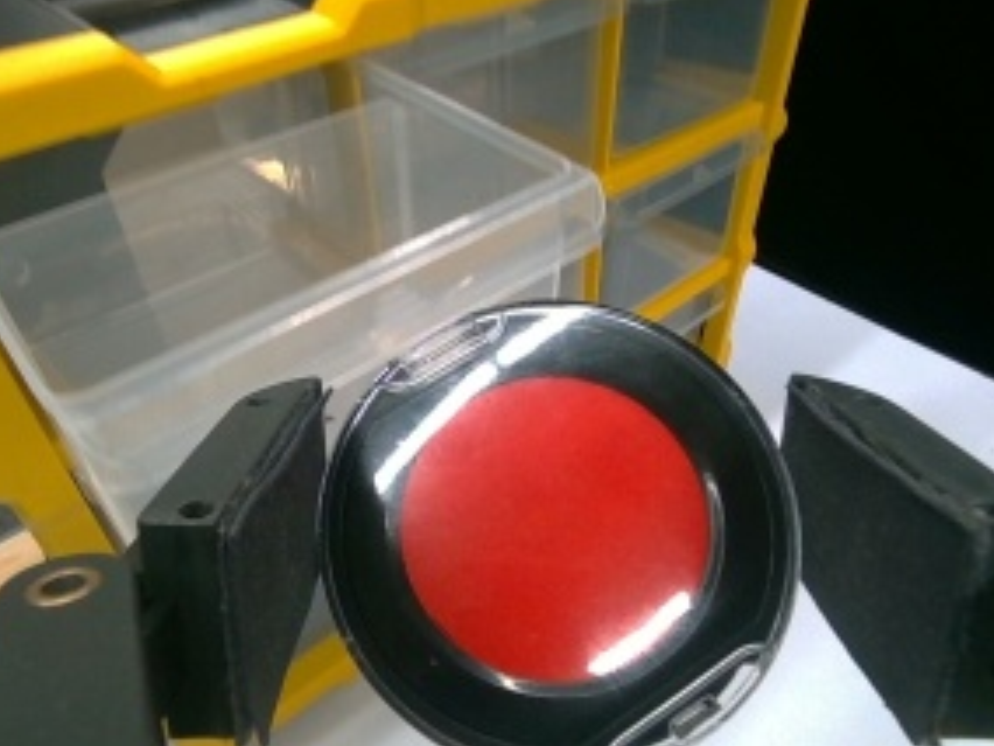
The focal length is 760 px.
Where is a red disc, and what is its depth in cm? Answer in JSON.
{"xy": [558, 534], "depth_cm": 8.0}
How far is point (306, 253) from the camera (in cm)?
22.1
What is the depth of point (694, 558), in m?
0.079
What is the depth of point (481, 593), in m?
0.079
